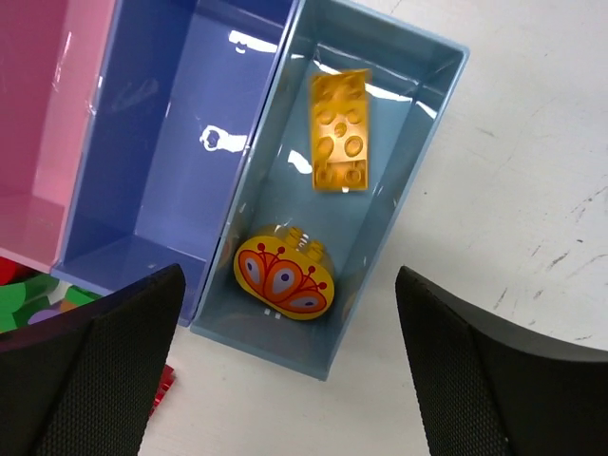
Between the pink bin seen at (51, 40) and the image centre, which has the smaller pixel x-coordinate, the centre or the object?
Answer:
the object
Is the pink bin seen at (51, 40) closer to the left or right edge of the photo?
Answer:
left
